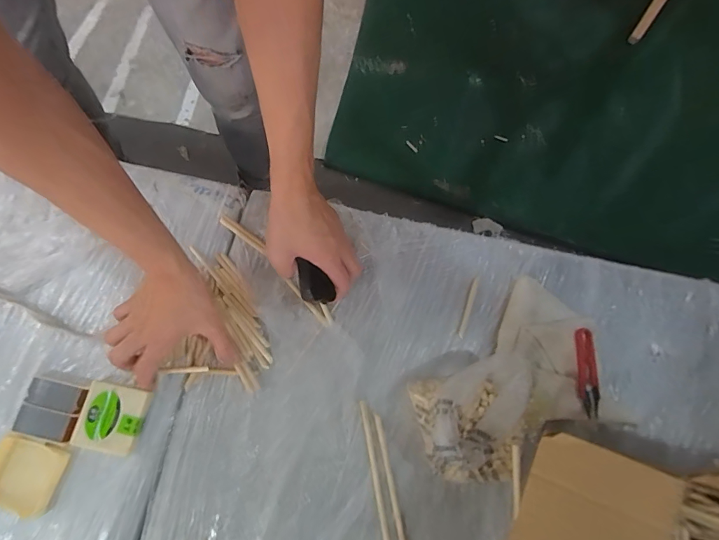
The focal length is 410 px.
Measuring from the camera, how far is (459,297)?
1.769 feet

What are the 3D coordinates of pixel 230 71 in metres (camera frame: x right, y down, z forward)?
(-0.187, -0.286, 0.590)

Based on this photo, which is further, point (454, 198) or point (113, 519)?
point (454, 198)

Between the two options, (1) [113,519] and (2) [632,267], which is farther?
(2) [632,267]

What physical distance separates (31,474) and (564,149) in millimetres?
1352

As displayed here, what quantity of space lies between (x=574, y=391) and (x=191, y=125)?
117.2 cm

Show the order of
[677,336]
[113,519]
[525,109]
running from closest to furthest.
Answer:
[113,519] < [677,336] < [525,109]

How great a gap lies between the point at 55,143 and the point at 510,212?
3.455ft

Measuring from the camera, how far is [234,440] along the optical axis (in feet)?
1.581

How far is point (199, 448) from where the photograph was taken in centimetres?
48.1

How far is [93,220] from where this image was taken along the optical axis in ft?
1.144

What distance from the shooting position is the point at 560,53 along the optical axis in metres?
1.349

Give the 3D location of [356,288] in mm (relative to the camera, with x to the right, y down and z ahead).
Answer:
(-4, 25, 536)

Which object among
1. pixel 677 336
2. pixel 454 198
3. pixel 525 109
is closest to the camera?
pixel 677 336

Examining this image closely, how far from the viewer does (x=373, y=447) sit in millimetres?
482

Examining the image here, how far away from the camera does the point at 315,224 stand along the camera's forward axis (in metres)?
0.450

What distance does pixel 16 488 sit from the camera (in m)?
0.462

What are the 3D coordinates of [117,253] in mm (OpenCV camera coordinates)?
(-325, -23, 549)

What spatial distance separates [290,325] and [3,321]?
0.373m

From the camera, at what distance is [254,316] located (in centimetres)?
51.6

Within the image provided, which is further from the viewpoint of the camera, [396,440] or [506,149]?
[506,149]

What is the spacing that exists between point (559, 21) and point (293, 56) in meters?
1.426

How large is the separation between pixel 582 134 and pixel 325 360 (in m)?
1.111
